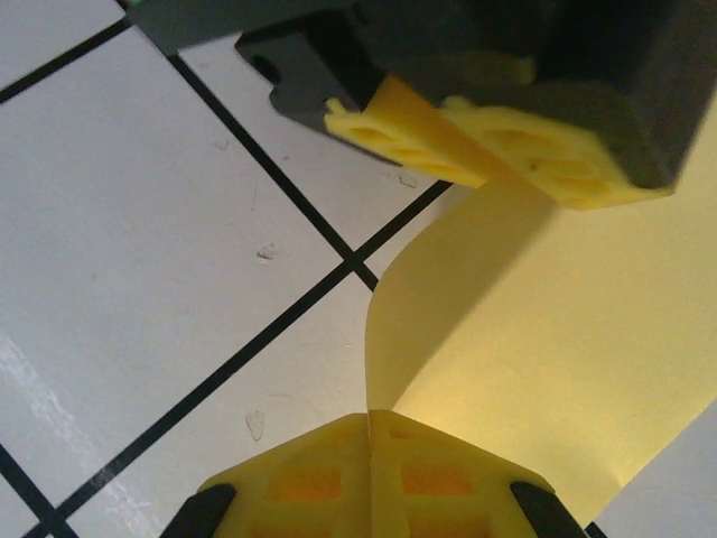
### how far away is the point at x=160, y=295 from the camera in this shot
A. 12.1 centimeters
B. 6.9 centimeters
A.

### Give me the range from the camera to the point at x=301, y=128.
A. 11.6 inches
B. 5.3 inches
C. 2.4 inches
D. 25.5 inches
B.

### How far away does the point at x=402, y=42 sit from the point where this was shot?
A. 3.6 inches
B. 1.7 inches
B.

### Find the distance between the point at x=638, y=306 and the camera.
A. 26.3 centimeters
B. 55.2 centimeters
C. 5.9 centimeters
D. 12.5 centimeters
D.

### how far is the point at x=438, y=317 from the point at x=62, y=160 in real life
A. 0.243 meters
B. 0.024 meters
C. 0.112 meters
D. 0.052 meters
C.

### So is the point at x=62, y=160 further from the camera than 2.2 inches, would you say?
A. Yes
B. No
A.

